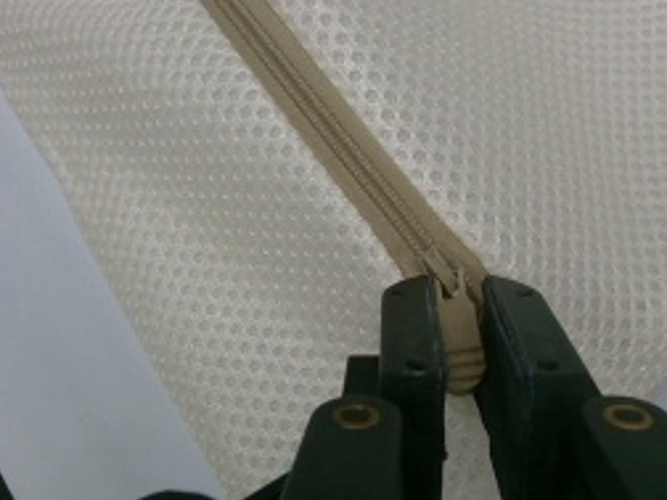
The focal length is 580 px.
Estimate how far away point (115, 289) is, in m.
0.144
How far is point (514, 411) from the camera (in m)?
0.077
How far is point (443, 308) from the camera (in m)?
0.095
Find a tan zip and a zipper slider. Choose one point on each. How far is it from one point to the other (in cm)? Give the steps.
Tan zip: at (430, 252), depth ≈ 10.2 cm
Zipper slider: at (459, 329), depth ≈ 9.3 cm
Offset in the image plane ≈ 1.4 cm
Depth offset = 10.2 - 9.3 = 0.9 cm
Distance = sqrt(offset in the image plane^2 + depth offset^2) = sqrt(1.4^2 + 0.9^2) = 1.7 cm
